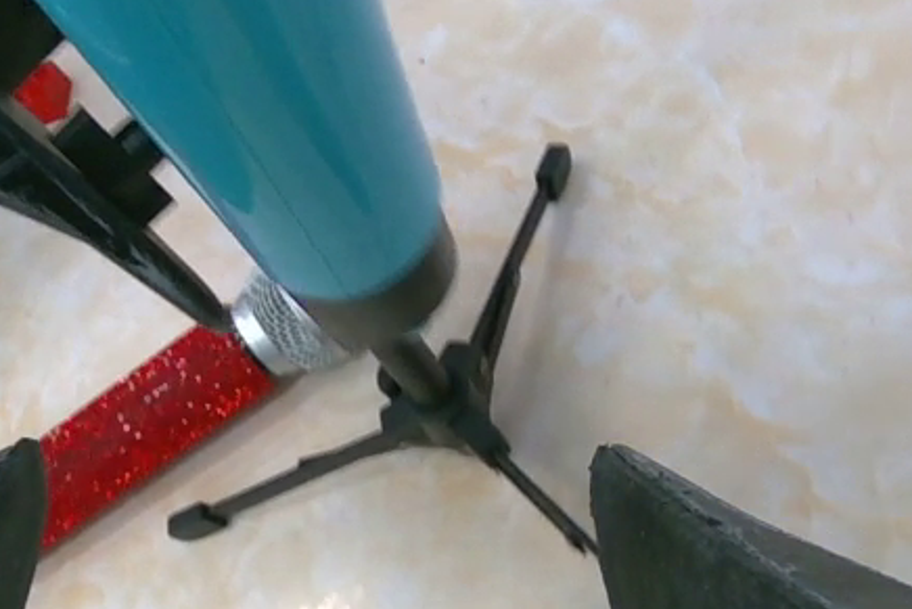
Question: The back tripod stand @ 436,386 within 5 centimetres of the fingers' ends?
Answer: No.

